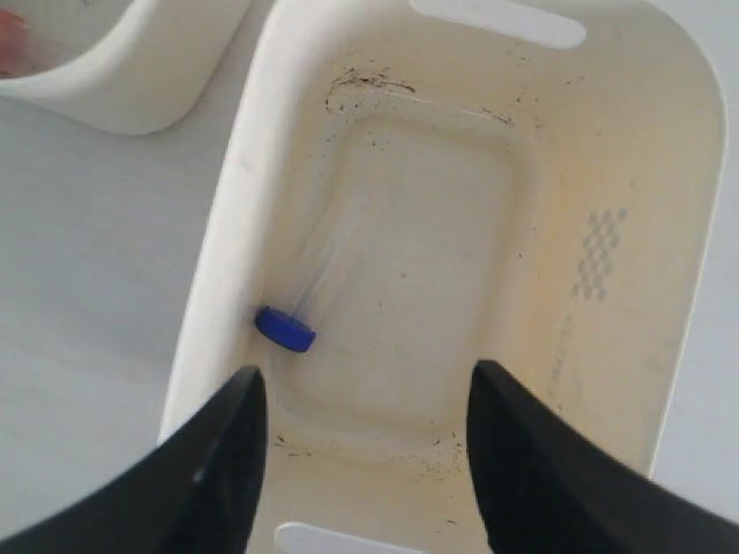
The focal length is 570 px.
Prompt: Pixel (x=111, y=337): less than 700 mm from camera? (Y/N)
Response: Y

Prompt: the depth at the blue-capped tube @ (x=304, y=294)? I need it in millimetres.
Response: ~343 mm

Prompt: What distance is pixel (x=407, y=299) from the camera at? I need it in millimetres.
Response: ~345 mm

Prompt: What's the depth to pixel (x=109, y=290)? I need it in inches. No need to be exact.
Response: ~13 in

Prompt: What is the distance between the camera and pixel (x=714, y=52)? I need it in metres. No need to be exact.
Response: ~0.36 m

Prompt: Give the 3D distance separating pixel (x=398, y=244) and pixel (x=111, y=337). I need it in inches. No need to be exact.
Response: ~7 in

